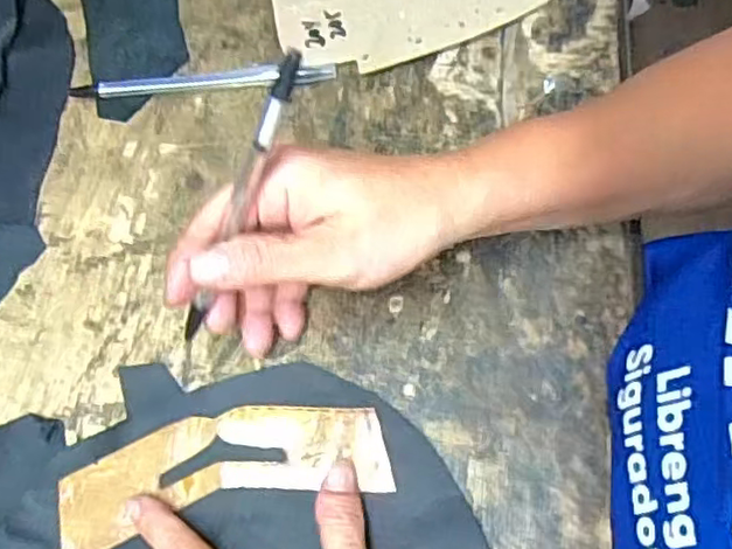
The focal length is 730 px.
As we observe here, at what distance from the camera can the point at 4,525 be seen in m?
0.316

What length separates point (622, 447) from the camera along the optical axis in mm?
293

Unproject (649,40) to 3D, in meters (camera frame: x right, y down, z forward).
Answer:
(0.511, -0.421, 1.304)

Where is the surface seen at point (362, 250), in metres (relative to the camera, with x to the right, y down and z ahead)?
(-0.001, -0.009, 0.275)

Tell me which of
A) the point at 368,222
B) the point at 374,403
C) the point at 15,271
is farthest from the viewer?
the point at 15,271

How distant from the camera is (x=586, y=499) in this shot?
0.311 m

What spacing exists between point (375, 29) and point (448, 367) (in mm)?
196

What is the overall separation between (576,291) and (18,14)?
1.158 ft

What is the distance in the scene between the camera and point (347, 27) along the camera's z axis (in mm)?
411

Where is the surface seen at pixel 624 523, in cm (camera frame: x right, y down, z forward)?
(10.3, 10.0, 29.0)

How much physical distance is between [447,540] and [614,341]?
0.118 m

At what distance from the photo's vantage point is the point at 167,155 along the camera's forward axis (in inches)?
15.40

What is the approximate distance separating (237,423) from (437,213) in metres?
0.134

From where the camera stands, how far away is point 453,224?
0.284 meters

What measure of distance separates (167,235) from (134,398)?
0.279 ft

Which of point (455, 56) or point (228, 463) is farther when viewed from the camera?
point (455, 56)

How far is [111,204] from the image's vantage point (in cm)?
38.3

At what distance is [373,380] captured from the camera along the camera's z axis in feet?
1.106

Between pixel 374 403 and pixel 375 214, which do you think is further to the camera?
pixel 374 403

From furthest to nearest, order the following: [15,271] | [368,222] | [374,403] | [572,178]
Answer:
1. [15,271]
2. [374,403]
3. [572,178]
4. [368,222]

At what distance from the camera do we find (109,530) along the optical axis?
1.037ft

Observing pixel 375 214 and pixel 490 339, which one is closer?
pixel 375 214

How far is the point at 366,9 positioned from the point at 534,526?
28.6 cm
